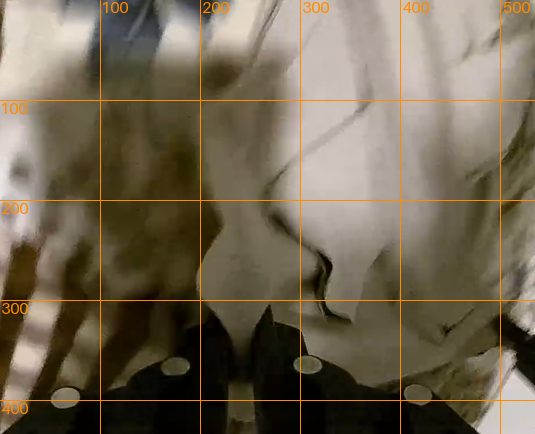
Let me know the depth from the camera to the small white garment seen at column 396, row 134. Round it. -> 0.17 m
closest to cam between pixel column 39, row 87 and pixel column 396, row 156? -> pixel column 39, row 87
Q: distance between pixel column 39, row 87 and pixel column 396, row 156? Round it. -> 0.17 m
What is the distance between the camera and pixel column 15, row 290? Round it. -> 0.10 m
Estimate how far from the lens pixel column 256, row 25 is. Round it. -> 0.13 m
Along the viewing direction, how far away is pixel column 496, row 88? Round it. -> 0.22 m
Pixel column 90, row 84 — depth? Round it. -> 0.10 m
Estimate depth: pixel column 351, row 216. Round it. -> 0.17 m
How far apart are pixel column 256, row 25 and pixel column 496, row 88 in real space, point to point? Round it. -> 0.20 m
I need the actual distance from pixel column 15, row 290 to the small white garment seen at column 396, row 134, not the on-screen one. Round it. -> 0.19 m
